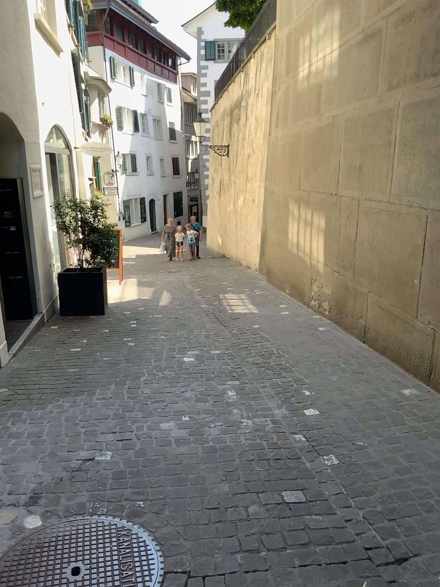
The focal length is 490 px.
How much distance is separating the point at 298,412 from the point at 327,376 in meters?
0.80

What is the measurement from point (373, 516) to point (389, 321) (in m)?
2.37

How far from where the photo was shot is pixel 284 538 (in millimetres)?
2232

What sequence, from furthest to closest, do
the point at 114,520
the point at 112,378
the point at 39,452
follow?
the point at 112,378 → the point at 39,452 → the point at 114,520

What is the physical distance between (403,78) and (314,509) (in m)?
3.49

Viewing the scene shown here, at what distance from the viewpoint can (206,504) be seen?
2479 mm

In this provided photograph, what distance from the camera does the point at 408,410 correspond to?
11.3 feet

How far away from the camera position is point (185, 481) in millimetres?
2670

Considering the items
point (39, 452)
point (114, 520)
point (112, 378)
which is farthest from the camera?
point (112, 378)

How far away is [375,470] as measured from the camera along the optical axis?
2.75 metres

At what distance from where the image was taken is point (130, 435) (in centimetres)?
316

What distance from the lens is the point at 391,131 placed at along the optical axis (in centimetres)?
431

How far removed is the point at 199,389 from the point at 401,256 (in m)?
2.05

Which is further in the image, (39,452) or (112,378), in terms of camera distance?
(112,378)

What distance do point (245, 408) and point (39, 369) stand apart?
6.49ft

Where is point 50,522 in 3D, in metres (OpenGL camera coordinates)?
(-0.81, -1.10, -2.33)

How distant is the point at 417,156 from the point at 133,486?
3.16 m

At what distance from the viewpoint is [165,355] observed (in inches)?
189

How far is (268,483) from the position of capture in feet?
8.73

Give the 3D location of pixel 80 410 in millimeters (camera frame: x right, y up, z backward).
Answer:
(-1020, -860, -3539)

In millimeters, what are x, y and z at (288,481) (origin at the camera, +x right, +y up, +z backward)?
(372, -1041, -2678)
